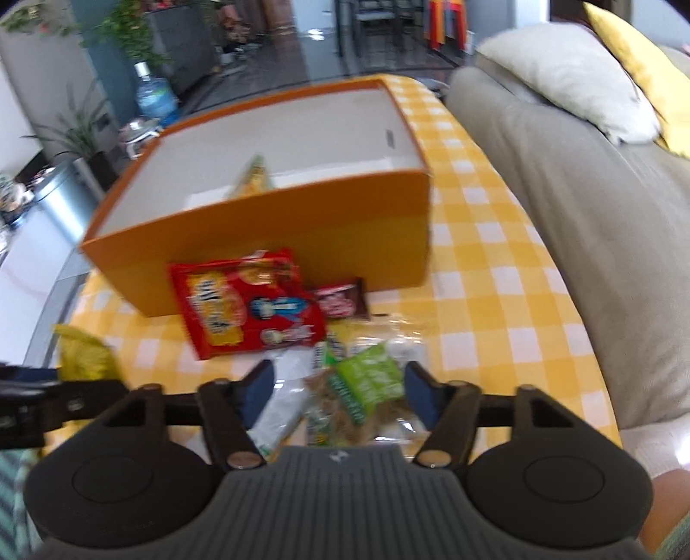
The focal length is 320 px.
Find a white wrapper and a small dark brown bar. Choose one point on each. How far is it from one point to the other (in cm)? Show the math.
White wrapper: at (280, 409), depth ~ 21.9 cm
Small dark brown bar: at (341, 300), depth ~ 25.7 cm
Offset in the image plane ~ 9.0 cm
Depth offset = 25.7 - 21.9 = 3.8 cm
Straight-line distance = sqrt(offset in the image plane**2 + depth offset**2) = sqrt(9.0**2 + 3.8**2) = 9.8 cm
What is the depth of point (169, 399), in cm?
8.1
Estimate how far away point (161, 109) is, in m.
1.85
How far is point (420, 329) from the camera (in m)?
0.25
